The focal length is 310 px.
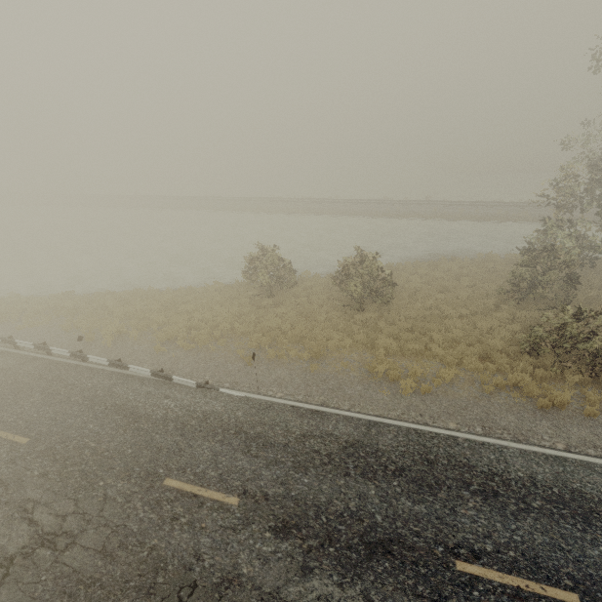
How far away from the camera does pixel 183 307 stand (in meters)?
17.5

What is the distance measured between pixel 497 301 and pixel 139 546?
18054 mm

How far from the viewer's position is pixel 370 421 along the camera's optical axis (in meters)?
10.2

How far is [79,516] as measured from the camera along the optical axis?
7.90 meters

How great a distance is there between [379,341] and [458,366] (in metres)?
3.26

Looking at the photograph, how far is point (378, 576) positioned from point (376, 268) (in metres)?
11.3

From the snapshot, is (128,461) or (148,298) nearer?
(128,461)

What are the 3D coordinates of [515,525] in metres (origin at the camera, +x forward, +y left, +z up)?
(7.39, -5.06, -5.29)

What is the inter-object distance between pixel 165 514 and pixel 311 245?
22.8 meters

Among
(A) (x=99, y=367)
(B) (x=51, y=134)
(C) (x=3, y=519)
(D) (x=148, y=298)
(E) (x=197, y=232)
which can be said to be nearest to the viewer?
(C) (x=3, y=519)

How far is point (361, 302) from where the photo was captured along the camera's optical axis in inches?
608

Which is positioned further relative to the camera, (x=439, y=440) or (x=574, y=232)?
(x=574, y=232)

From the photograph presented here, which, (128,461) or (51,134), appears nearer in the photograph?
(128,461)

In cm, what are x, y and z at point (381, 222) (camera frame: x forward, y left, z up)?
(3277, -836, 818)

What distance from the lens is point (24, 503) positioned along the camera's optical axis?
27.0 ft

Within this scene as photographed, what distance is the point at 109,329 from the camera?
15.1 meters

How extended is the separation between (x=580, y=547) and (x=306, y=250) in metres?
22.6

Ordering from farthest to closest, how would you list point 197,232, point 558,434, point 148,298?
point 197,232 → point 148,298 → point 558,434
